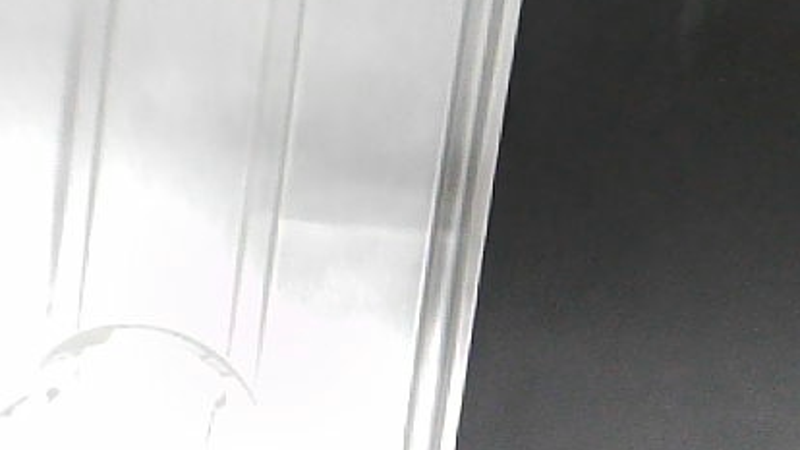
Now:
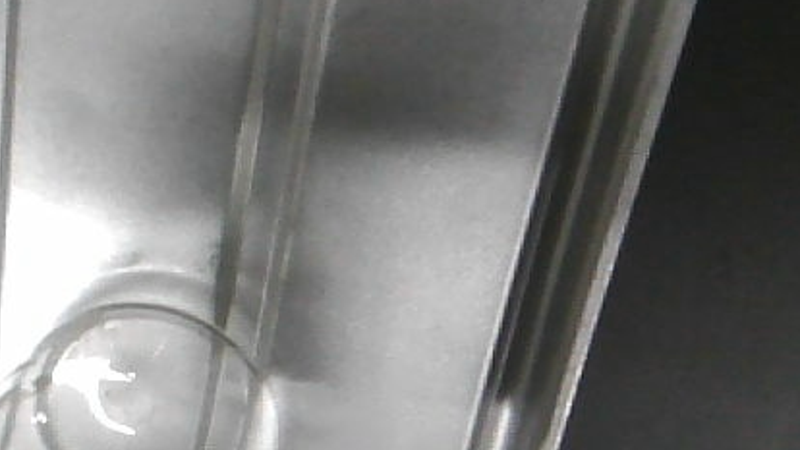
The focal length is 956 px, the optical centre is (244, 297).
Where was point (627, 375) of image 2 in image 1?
[519, 258]
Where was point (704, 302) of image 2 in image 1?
[563, 203]
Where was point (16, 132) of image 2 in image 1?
[105, 112]
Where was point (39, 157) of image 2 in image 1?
[120, 128]
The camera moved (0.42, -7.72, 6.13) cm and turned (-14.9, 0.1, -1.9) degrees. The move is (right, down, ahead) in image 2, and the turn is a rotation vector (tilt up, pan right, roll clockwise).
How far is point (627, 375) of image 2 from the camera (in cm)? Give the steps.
In image 1: (519, 258)
Lens distortion: small
Corrected for the turn = (519, 258) rotated by (14.9, -0.1, 1.9) degrees = (535, 10)
Shift in y = 10 - 375 = -365 px
Pixels from centre = 10 - 297 = -287 px
Depth = (focal length × move down - pixels from centre × move ahead) / shift = (956 × (-7.72) - (-287) × 6.13) / (-365) = (-7380.32 - (-1759.31)) / (-365) = -5621.01 / (-365) = 15.4 cm
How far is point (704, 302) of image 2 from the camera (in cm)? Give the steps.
In image 1: (563, 203)
Lens distortion: small
Corrected for the turn = (563, 203) rotated by (14.9, -0.1, 1.9) degrees = (588, -49)
Shift in y = -49 - 302 = -351 px
Pixels from centre = -49 - 297 = -346 px
Depth = (focal length × move down - pixels from centre × move ahead) / shift = (956 × (-7.72) - (-346) × 6.13) / (-351) = (-7380.32 - (-2120.98)) / (-351) = -5259.34 / (-351) = 15.0 cm
